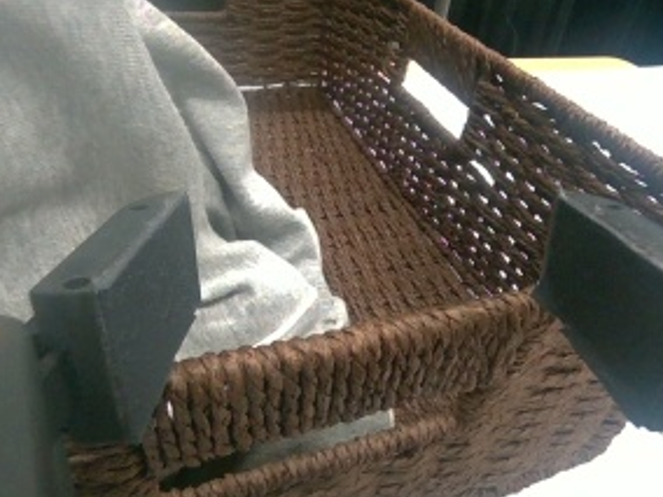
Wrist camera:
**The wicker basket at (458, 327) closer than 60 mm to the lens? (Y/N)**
N

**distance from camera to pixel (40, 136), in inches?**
4.2 in

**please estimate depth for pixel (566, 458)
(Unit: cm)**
19.1 cm

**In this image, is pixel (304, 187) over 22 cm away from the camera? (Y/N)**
Y

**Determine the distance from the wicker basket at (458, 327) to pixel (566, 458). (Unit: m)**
0.128 m

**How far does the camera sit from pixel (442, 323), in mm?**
101 mm

